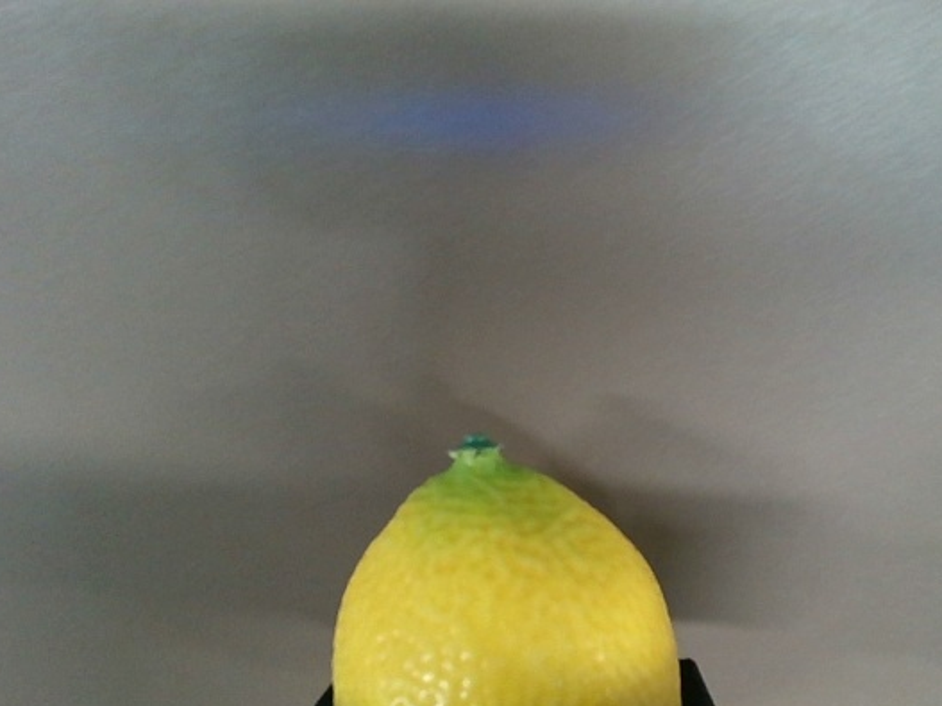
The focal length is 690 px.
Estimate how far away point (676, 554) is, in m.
0.164
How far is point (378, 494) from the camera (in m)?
0.161
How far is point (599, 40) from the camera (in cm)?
11.6
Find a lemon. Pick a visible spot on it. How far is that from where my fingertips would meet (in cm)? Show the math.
Where the fingertips would meet: pixel (522, 683), depth ≈ 16.4 cm
Lemon: pixel (510, 705), depth ≈ 10.4 cm
Forward = object depth - fingertip depth = 10.4 - 16.4 = -6.0 cm
Right of the fingertips ≈ 0.2 cm
Down from the fingertips ≈ -1.8 cm
Straight-line distance = √(forward² + right² + down²) = √((-6.0)² + 0.2² + (-1.8)²) = 6.3 cm
